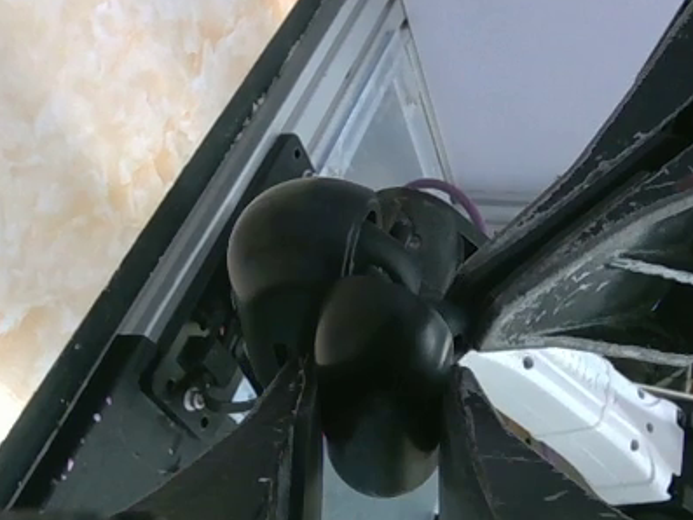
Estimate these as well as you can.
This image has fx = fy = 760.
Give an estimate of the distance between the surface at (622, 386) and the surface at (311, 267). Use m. 0.377
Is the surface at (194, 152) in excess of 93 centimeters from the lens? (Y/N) N.
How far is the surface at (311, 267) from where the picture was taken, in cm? 12.6
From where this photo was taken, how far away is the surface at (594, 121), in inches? 26.8
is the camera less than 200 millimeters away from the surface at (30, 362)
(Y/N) N.
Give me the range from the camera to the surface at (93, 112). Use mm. 362
